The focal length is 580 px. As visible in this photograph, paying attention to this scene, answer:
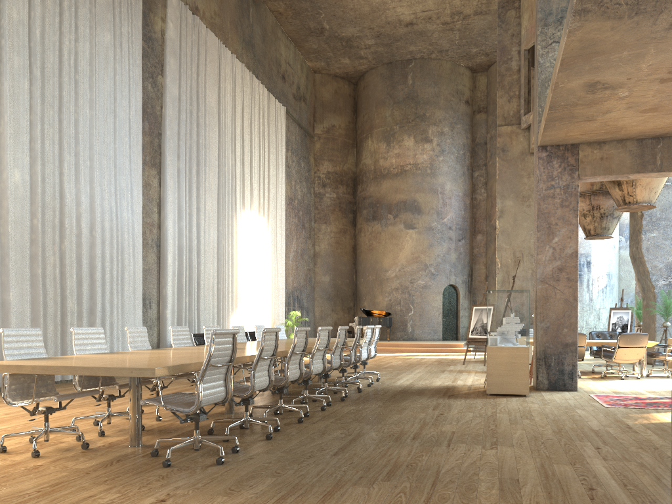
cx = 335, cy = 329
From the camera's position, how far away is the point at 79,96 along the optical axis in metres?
10.3

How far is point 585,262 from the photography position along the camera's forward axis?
21.6m

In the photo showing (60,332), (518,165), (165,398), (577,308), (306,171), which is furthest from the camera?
(306,171)

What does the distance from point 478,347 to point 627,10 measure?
18.9 m

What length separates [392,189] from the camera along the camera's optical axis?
23277 mm

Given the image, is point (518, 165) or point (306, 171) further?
point (306, 171)

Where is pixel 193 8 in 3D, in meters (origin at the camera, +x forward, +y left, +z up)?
(14.50, 3.59, 8.09)

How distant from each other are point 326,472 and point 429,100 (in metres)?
21.7

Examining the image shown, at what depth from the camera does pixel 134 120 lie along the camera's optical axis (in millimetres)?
11869

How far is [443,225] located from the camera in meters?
23.1

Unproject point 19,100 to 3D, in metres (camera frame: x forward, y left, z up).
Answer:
(9.01, 4.95, 3.59)

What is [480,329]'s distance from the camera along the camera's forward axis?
14.5 meters

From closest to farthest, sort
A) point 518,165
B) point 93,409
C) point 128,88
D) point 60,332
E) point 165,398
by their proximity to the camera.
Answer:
point 165,398, point 93,409, point 60,332, point 128,88, point 518,165

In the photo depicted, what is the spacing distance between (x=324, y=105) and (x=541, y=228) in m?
17.6

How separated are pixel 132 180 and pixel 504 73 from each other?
34.6ft

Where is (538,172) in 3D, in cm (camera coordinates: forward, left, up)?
(909, -319, 249)

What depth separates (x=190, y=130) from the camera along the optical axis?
1410 cm

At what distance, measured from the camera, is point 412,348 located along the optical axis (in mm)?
20590

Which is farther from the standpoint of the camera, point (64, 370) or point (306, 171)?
point (306, 171)

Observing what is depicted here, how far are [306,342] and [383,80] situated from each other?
786 inches

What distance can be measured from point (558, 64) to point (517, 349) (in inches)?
149

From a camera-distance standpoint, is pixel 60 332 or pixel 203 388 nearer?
pixel 203 388

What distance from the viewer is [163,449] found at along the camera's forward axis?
485 centimetres
